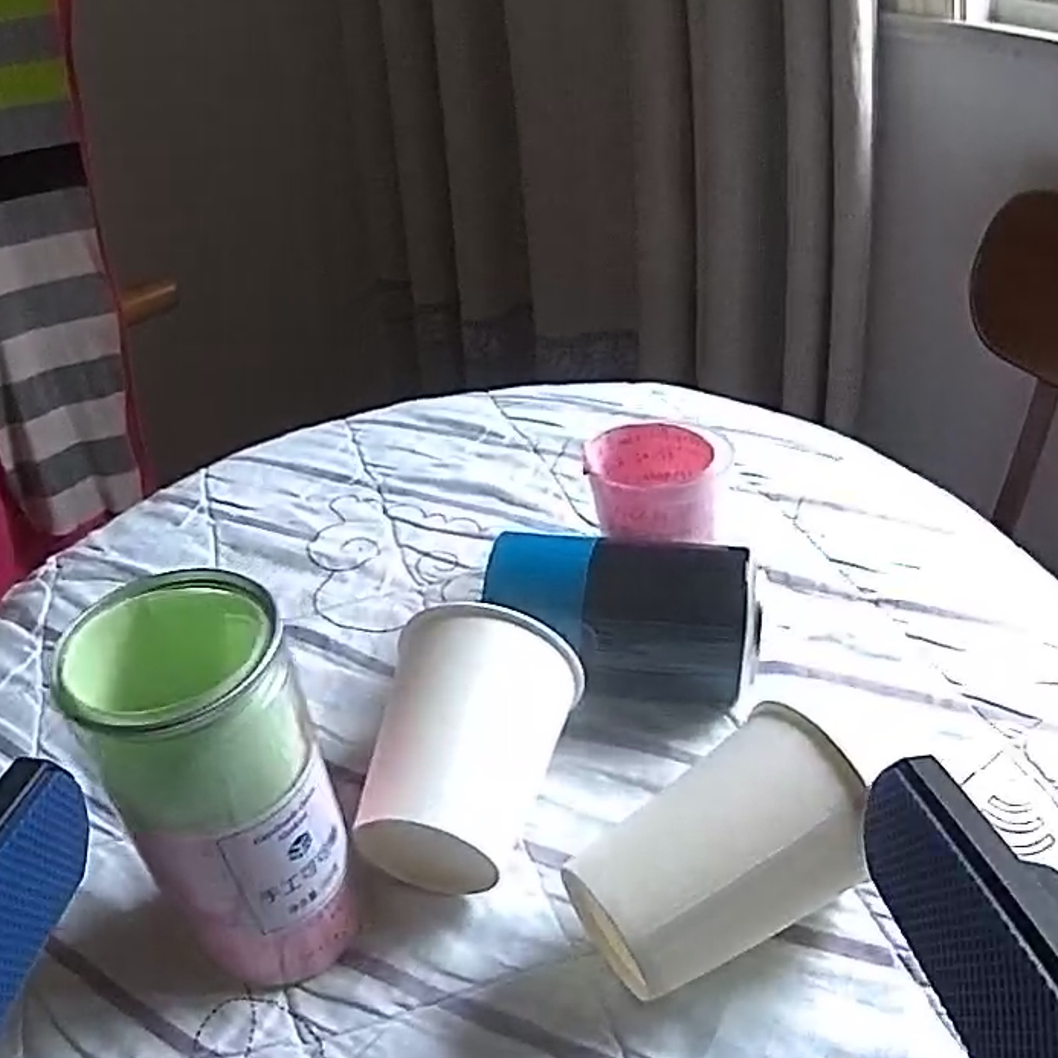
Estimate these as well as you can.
Operator: Does a 1in opening suffice to grasp the white paper cup located at (486,690) across its width? Yes or no?
Robot: no
Operator: Is the pink cup located at (655,477) nearer to the camera than the white paper cup located at (486,690), or the other way round?
Robot: That's the white paper cup.
Operator: What's your best estimate of how long the white paper cup located at (486,690) is, in inches?
Robot: That's around 4.0in.
